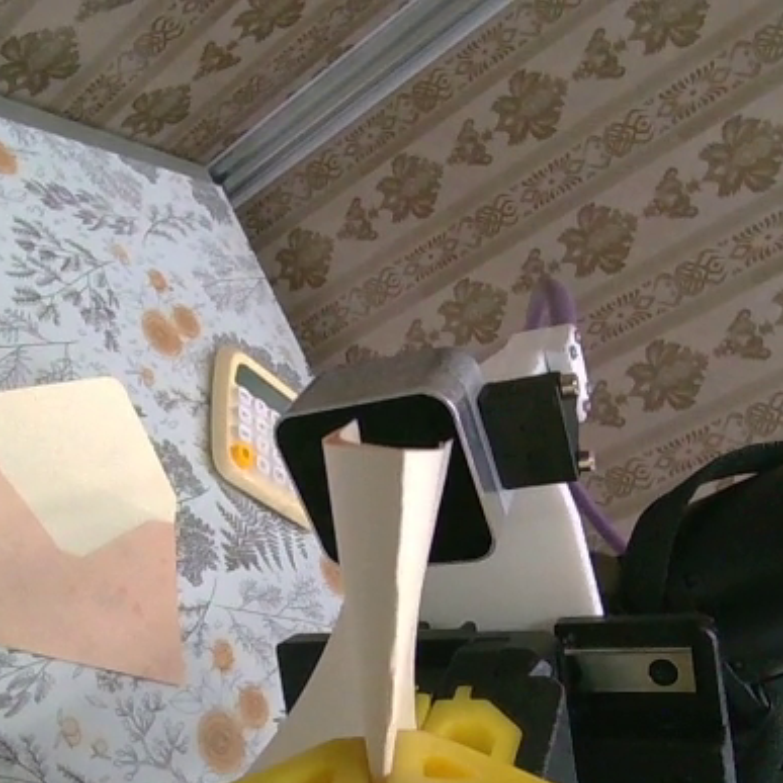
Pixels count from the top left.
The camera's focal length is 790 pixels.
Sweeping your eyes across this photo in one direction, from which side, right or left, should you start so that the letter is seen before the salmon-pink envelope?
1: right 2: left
1: right
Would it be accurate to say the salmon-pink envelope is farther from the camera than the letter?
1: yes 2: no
1: yes
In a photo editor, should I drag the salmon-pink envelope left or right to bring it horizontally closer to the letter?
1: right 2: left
1: right
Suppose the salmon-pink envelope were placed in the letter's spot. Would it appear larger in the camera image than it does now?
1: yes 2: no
1: yes
